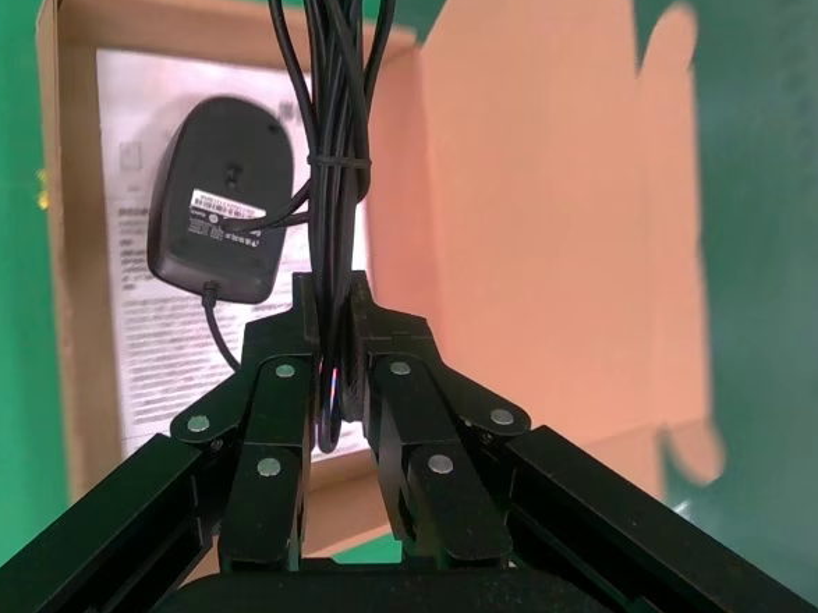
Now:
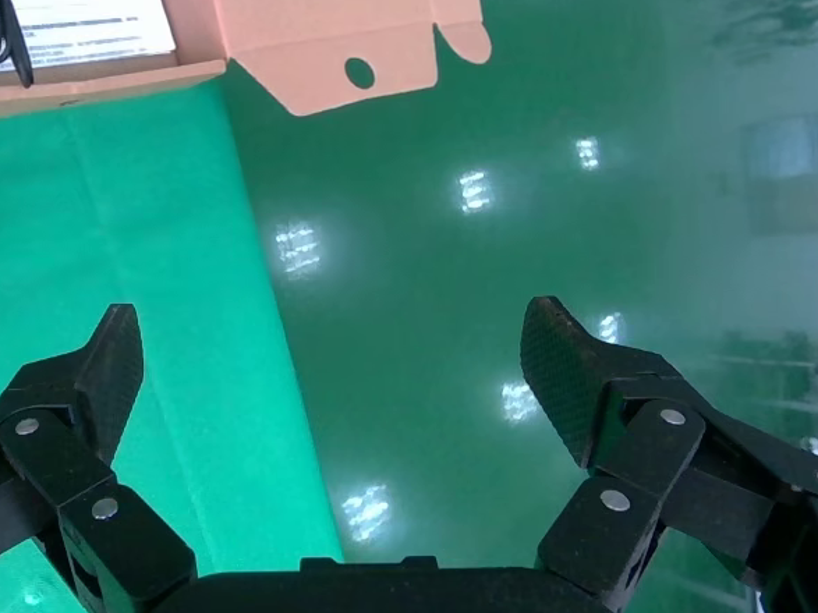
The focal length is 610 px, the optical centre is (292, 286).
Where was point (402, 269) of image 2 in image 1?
out of view
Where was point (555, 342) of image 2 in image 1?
on the gripper
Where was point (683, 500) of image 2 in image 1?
on the gripper
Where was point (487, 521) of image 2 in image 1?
out of view
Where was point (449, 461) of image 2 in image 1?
out of view
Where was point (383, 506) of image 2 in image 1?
out of view
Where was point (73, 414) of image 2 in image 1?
on the gripper
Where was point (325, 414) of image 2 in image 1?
out of view
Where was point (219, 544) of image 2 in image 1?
out of view
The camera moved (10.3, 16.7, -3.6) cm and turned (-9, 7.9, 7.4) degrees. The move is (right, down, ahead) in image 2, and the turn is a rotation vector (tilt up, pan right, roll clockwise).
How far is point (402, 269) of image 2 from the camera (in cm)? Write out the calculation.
Match in image 1: out of view, so can't triangulate
Depth ≈ 50.8 cm
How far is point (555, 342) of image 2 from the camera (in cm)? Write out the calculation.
Match in image 1: it moves with the camera, so can't triangulate
Depth ≈ 13.4 cm
